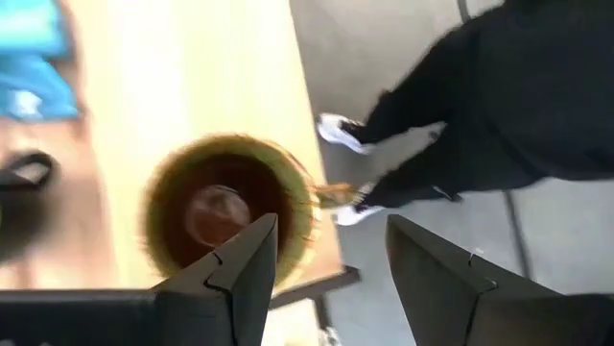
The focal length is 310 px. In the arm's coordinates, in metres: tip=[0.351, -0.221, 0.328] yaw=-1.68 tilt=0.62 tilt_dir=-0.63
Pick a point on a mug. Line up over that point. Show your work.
Mug: at (228, 213)
Where the gripper would land: (233, 230)
Offset right in the image ~ -0.023 m
Offset up in the image ~ 0.015 m
Image right, in the arm's axes = (cos(yaw), sin(yaw)) = (cos(-1.68), sin(-1.68)) = (-0.109, -0.994)
Image up, in the arm's axes = (-sin(yaw), cos(yaw)) = (0.994, -0.109)
Move = offset right * image right + offset up * image up = -0.023 * (-0.109, -0.994) + 0.015 * (0.994, -0.109) = (0.017, 0.021) m
Goal = tip + move = (0.351, -0.221) + (0.017, 0.021) = (0.368, -0.200) m
Distance to move = sqrt(0.017**2 + 0.021**2) = 0.027 m
Lined up to begin with (within 0.02 m)? 0.027 >= 0.02, so no
